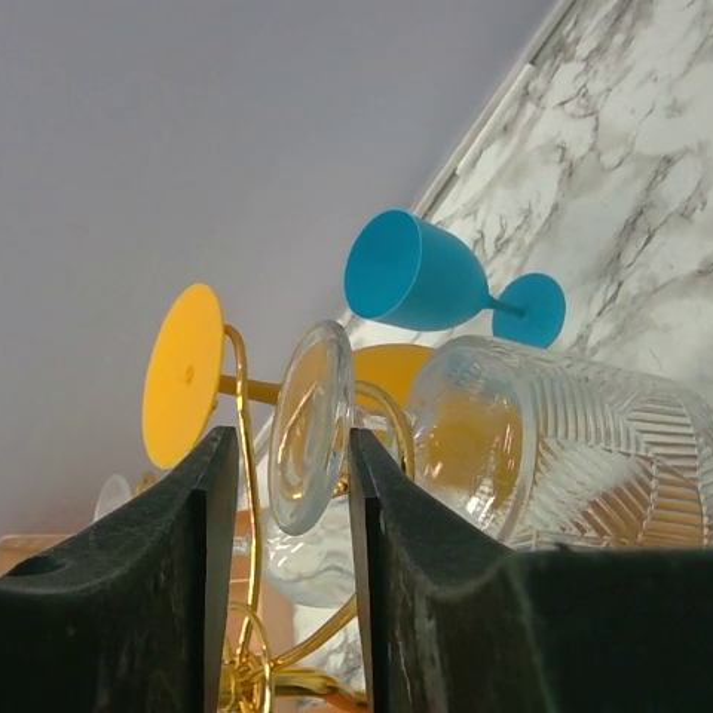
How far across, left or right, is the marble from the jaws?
right: 27.8 cm
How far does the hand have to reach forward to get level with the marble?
around 30.6 cm
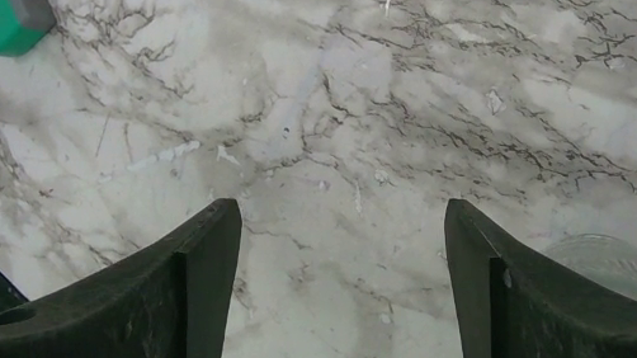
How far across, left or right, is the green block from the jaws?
left: 22.7 cm
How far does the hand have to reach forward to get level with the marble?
around 14.7 cm
